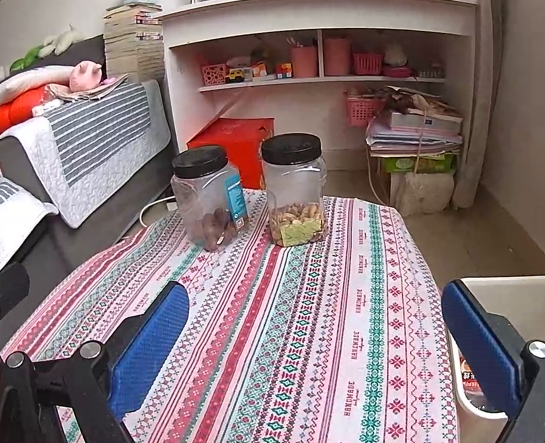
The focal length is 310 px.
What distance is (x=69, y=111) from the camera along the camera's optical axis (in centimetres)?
74.0

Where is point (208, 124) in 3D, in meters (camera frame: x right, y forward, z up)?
(-0.272, 1.217, 0.389)

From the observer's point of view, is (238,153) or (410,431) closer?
(410,431)

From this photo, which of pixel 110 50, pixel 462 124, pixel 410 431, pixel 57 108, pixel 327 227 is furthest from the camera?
pixel 110 50

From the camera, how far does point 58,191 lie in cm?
72.8

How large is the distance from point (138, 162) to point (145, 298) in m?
0.805

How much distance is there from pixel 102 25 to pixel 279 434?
1.657 meters

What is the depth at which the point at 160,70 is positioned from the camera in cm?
121.3

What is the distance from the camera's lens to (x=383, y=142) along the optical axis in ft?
3.090

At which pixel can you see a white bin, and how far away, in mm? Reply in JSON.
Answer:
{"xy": [534, 313], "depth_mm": 363}

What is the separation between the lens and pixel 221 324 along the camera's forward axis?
40.2 centimetres

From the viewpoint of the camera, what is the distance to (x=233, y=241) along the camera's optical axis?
0.562 meters

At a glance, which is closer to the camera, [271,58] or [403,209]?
[403,209]

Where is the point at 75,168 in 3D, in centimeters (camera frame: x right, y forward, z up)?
(-60.2, 79.2, 14.4)

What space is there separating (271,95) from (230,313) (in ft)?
3.644

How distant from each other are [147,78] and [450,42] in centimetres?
120.9

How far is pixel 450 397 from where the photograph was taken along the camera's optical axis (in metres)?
0.253

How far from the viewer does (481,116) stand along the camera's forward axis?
786mm

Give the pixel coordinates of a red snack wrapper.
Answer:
(471, 379)
